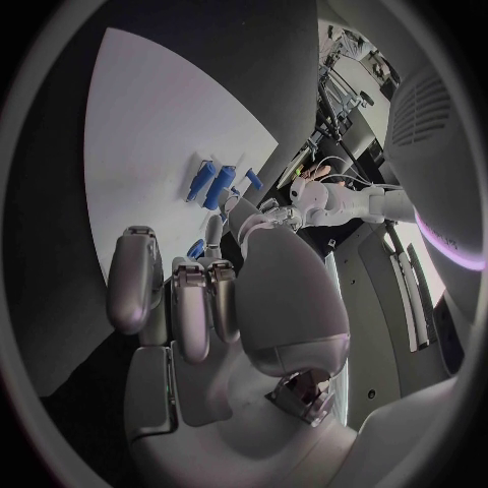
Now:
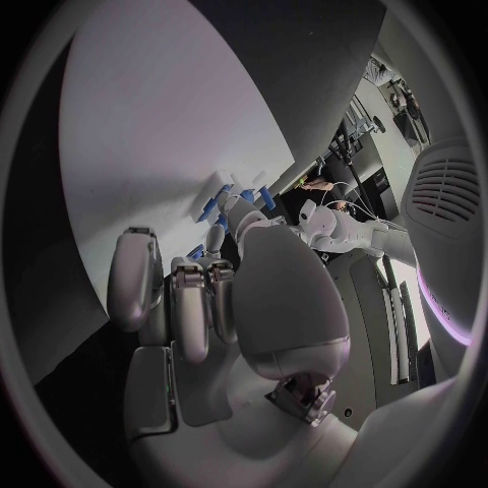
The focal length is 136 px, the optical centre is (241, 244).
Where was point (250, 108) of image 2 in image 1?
[210, 92]
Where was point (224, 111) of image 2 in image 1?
[188, 98]
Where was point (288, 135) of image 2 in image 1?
[258, 114]
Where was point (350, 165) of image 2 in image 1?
[340, 141]
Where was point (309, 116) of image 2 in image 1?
[275, 92]
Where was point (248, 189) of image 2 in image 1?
[228, 165]
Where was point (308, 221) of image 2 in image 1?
[299, 197]
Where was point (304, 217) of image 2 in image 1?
[294, 194]
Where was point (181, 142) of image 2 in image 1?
[161, 126]
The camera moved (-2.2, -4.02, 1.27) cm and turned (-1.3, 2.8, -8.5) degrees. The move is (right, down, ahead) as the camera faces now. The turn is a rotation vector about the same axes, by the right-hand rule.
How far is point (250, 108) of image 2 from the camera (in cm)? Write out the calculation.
Same point in image 1: (210, 92)
Lens distortion: too large to triangulate
Depth ≈ 7.6 cm
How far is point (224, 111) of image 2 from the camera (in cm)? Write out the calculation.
Same point in image 1: (188, 98)
Lens distortion: too large to triangulate
Depth ≈ 6.6 cm
